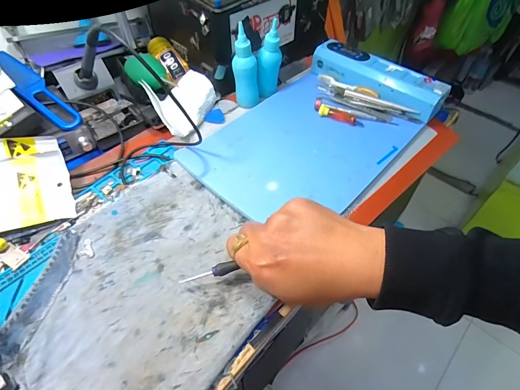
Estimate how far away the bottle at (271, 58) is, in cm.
48.5
